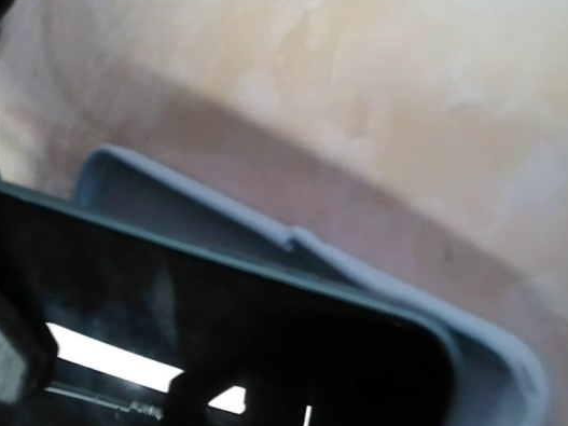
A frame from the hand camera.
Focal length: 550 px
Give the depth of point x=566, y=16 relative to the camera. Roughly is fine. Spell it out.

four inches

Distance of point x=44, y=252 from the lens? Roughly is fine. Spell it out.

five inches

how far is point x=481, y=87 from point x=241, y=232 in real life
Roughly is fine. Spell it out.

three inches

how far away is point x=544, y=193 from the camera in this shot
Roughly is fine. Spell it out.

four inches

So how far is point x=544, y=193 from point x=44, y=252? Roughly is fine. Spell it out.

four inches

